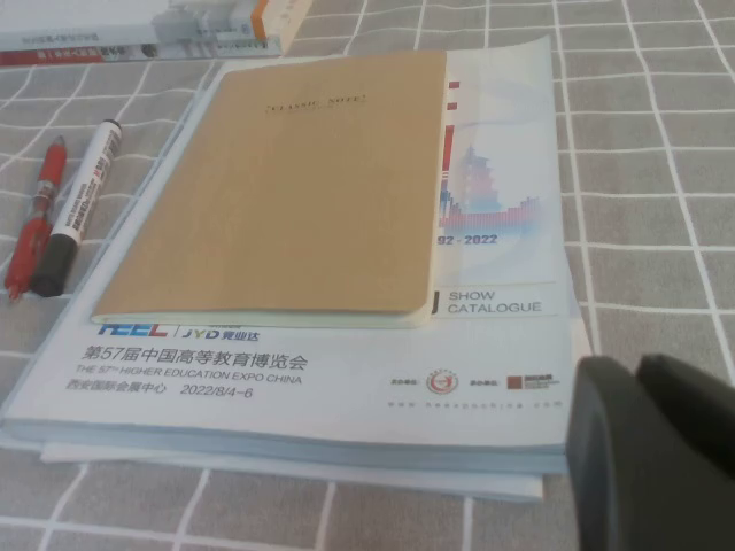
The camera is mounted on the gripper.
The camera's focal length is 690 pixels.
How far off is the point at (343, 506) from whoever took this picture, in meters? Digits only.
0.237
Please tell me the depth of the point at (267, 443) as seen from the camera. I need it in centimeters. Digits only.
25.3
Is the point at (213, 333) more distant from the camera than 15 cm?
Yep
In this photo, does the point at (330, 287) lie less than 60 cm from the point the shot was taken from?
Yep
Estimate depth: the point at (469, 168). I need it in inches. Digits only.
13.7
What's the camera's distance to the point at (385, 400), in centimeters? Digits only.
25.3
